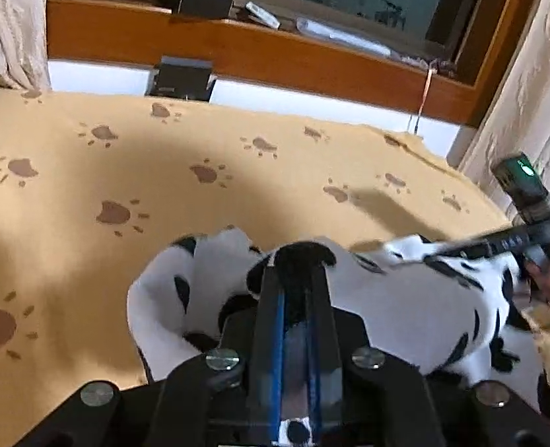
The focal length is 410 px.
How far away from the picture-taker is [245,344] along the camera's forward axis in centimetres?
9.8

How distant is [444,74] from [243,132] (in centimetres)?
61.3

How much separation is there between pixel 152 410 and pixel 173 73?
2.242 ft

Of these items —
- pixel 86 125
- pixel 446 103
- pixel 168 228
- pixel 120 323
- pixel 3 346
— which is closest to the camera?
pixel 3 346

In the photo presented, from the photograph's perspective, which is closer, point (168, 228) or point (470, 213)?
point (168, 228)

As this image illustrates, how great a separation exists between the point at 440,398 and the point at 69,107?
653mm

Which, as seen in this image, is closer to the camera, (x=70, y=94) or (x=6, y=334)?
(x=6, y=334)

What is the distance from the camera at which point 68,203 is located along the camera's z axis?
416 millimetres

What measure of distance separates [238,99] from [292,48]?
0.477 ft

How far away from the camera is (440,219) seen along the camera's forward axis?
65.3cm

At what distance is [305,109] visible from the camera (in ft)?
2.706

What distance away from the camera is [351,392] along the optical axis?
0.268ft

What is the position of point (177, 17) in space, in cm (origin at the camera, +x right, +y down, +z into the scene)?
(-17.2, -35.0, 62.2)

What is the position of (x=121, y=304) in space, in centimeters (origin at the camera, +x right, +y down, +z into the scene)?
(-13.6, 7.5, 33.9)

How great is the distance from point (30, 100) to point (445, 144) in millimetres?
1000

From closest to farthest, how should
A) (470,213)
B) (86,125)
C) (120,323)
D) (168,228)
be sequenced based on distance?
(120,323) → (168,228) → (86,125) → (470,213)

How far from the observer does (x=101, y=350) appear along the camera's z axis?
0.968ft

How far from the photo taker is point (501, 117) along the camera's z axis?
0.967 m

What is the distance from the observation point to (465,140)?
105.1 cm

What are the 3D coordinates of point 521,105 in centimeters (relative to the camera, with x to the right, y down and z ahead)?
(67.7, -30.6, 93.1)

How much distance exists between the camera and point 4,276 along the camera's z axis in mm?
309

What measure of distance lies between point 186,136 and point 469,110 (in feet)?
2.571

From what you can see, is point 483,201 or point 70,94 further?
point 483,201
